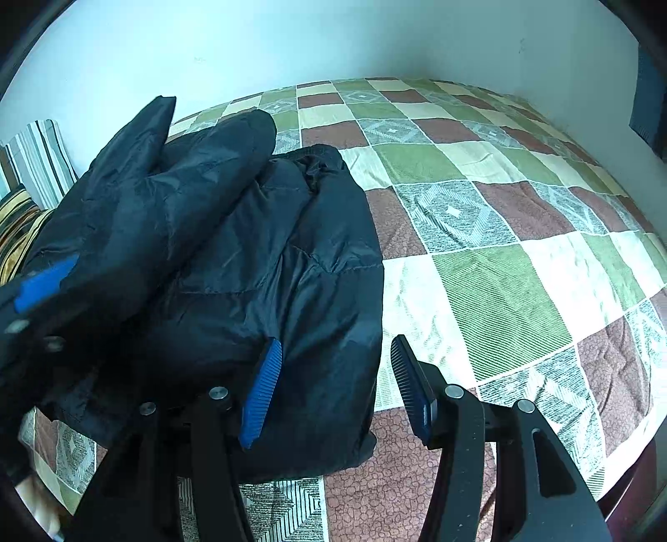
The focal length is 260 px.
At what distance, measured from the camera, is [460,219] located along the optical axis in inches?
8.86

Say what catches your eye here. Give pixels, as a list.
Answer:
- striped pillow [38, 167]

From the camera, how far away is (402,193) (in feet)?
0.839

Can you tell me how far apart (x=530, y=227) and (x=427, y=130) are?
246 millimetres

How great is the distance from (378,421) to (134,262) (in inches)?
6.01

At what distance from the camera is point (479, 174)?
0.890ft

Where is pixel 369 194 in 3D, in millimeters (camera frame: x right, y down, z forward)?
(34, -90, 259)

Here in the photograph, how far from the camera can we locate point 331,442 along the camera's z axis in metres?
0.103

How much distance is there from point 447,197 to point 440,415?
0.237 m

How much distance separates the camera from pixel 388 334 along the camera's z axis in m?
0.162

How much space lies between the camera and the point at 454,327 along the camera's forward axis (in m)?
0.160

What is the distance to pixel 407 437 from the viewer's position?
0.121 meters

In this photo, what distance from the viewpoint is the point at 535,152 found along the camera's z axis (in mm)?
318

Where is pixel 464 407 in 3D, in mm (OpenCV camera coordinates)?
(39, 39, 65)

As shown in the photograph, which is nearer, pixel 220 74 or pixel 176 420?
pixel 176 420

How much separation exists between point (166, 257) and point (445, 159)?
0.332 m

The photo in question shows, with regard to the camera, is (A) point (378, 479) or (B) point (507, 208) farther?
(B) point (507, 208)

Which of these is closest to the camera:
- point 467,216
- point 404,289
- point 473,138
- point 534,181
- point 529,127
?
point 404,289
